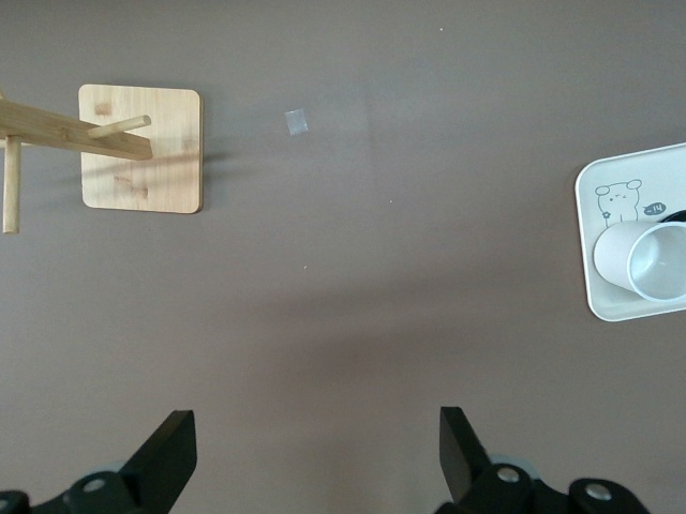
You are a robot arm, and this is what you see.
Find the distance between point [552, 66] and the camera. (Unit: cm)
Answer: Around 52.0 centimetres.
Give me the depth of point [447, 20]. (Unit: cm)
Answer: Around 51.6 centimetres.
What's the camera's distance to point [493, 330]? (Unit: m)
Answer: Around 0.573 metres.
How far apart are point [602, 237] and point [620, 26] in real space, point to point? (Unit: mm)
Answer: Around 261 millimetres.
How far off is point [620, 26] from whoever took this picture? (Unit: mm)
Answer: Around 510 millimetres.
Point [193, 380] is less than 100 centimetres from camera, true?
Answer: Yes.
